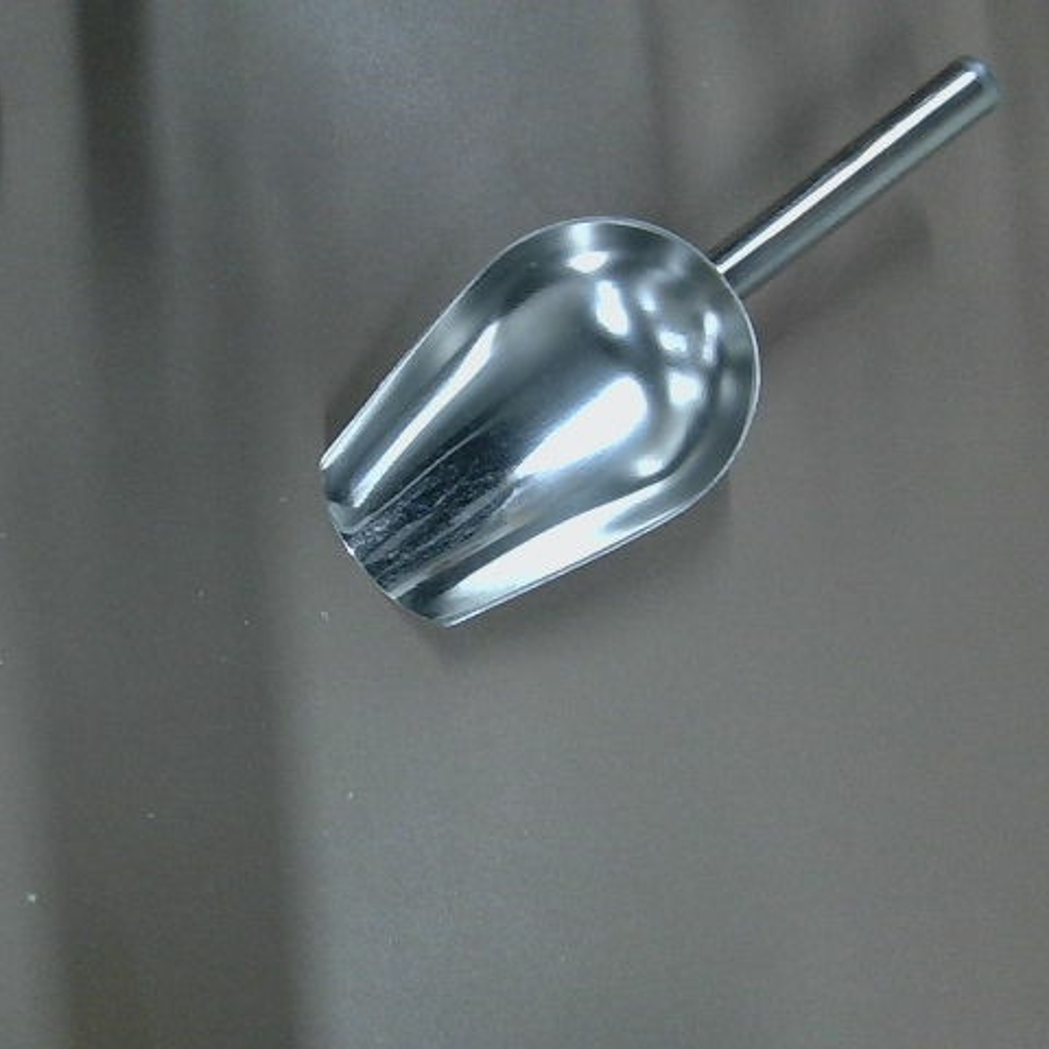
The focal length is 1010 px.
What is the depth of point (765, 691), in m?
0.350
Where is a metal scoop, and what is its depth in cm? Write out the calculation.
Position in the image: (549, 418)
Endpoints: (578, 222), (757, 401)
Size in the image = sqrt((757 - 578)**2 + (401 - 222)**2) = 253 px
Actual size ~ 7.8 cm
Distance = focal length * actual size / size in the image = 1010 * 7.8 / 253 = 31.1 cm
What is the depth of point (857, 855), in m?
0.351
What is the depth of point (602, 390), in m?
0.328
